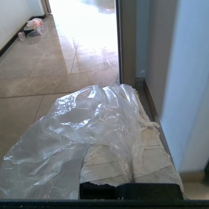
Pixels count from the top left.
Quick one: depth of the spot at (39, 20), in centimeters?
232.5 cm, roughly.
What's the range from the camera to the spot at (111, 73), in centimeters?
About 141.3 cm from the camera.
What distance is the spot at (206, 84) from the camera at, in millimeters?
Somewhere near 460 mm.
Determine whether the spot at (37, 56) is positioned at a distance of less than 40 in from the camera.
No.
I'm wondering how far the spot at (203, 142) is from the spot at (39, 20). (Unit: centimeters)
Straight line: 236.6 cm.
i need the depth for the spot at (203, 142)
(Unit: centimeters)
It's 59.6 cm away.
